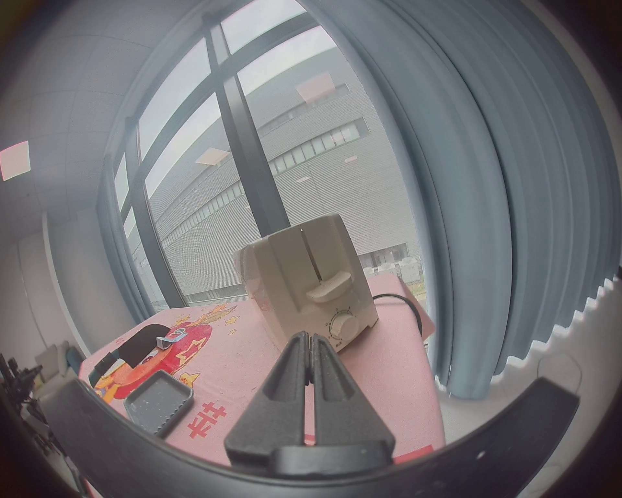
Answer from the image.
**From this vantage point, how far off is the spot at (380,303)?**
254 millimetres.

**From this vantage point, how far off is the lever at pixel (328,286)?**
172 millimetres.

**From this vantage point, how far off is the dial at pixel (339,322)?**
170 millimetres.

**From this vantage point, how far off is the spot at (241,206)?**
810 millimetres.

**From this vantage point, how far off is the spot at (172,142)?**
870 millimetres.

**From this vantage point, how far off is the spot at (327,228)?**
186 millimetres.

